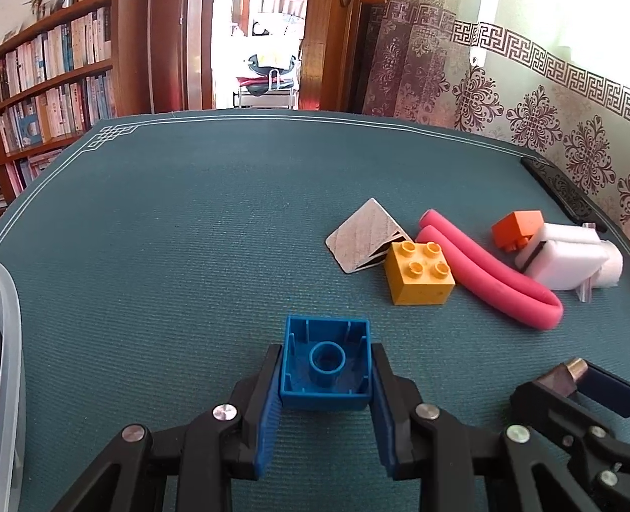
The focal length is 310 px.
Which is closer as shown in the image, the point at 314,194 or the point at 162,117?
the point at 314,194

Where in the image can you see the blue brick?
[326, 369]

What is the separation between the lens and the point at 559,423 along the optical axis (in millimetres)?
80

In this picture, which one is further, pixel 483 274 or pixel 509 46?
pixel 509 46

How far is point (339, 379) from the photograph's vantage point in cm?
10.5

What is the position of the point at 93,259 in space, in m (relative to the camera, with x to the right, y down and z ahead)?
(-0.151, 0.000, 0.172)

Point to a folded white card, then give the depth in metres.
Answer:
(366, 236), 0.180 metres

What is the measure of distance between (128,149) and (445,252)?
0.348 m

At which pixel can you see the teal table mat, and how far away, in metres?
(169, 233), 0.196 metres

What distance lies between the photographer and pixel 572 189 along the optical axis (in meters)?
0.335

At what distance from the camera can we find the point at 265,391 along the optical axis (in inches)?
3.34

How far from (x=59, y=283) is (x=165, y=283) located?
84 mm

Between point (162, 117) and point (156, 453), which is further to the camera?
point (162, 117)

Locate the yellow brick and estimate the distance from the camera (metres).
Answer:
(419, 273), 0.153 metres

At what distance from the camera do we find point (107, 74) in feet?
2.517

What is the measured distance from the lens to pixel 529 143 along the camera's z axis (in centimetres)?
44.6

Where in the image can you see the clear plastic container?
[7, 331]

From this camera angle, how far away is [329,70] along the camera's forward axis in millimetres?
459

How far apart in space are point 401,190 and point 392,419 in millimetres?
224

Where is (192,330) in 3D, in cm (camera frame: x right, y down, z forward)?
(-6.1, 3.6, 14.3)

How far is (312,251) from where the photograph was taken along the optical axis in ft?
0.630

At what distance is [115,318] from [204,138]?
9.68 inches

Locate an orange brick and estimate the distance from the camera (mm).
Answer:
[517, 231], 187 mm
